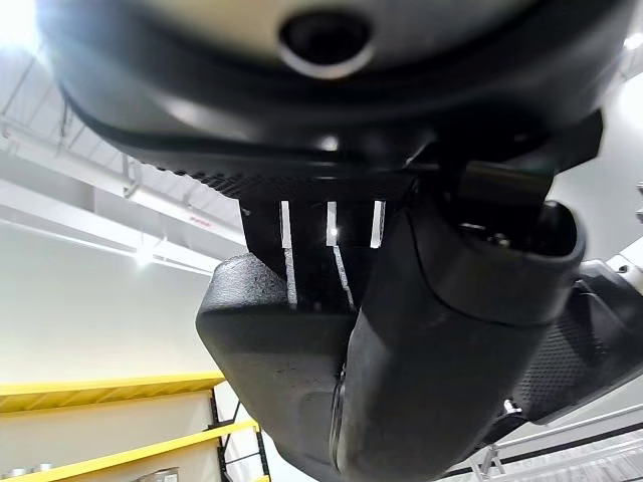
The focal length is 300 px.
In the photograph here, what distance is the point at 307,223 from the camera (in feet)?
0.310

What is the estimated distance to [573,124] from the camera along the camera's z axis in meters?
0.053

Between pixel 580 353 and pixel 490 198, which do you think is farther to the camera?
pixel 580 353

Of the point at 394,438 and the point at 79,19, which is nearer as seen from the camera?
the point at 79,19

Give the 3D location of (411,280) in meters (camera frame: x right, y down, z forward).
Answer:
(0.015, 0.005, 0.061)

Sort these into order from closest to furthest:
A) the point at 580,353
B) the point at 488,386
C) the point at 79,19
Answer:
the point at 79,19 → the point at 488,386 → the point at 580,353

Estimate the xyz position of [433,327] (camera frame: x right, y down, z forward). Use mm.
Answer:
(20, 15, 62)

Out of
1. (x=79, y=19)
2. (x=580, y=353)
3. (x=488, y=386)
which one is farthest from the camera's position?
(x=580, y=353)

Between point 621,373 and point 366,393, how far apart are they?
0.758 ft

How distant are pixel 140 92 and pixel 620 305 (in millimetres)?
256

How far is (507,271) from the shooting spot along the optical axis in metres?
0.054

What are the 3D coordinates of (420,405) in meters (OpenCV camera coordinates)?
(0.021, 0.038, 0.075)

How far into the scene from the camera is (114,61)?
0.046m

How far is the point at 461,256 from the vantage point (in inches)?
2.10

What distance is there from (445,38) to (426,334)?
5.2 centimetres

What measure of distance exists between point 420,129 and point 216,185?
0.155 ft

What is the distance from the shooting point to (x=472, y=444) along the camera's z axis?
83 millimetres

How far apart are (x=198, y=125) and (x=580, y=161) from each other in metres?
0.071

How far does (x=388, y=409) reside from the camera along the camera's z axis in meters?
0.079

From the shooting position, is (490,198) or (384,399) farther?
(384,399)

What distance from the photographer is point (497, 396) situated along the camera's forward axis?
7.1 centimetres

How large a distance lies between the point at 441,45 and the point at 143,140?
52mm

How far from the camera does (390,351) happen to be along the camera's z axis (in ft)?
0.228
